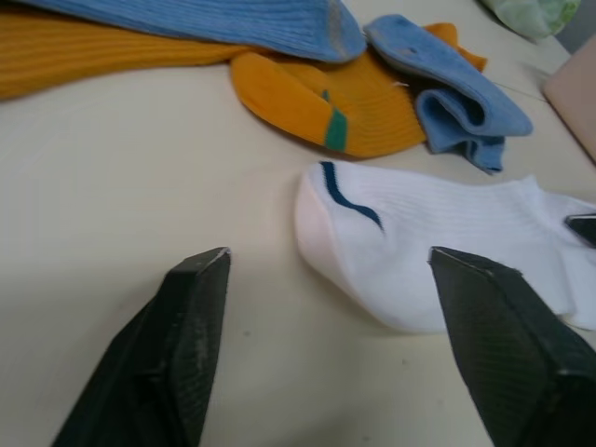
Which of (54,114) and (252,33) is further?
(252,33)

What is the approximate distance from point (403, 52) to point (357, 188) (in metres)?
0.12

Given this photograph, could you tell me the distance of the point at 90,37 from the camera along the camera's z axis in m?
0.13

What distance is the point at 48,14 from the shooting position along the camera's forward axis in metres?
0.12

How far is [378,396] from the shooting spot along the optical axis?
11.1cm

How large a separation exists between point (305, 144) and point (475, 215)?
96 millimetres

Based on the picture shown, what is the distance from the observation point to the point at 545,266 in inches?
7.58

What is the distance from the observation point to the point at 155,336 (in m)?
0.06

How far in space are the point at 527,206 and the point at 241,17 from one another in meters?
0.19

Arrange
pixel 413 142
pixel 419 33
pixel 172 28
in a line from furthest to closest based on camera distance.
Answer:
1. pixel 419 33
2. pixel 413 142
3. pixel 172 28

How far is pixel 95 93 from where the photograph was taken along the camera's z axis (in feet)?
0.40

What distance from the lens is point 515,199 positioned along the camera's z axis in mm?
213

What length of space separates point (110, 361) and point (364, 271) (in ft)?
0.27

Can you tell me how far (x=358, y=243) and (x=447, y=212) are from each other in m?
0.07

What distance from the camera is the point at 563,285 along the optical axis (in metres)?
0.19

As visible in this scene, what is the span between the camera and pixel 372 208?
0.15 metres

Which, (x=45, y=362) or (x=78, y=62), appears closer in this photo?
(x=45, y=362)

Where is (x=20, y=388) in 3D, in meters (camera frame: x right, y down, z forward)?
(-0.056, 0.034, 0.075)

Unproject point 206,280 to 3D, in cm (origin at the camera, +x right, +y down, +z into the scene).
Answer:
(-1.9, 1.3, 8.1)

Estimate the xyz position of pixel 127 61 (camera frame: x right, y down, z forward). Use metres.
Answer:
(-0.062, -0.059, 0.135)

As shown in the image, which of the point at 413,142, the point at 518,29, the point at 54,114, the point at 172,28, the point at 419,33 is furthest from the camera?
the point at 518,29

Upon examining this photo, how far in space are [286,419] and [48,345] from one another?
5.9cm

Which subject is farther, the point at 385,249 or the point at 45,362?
the point at 385,249
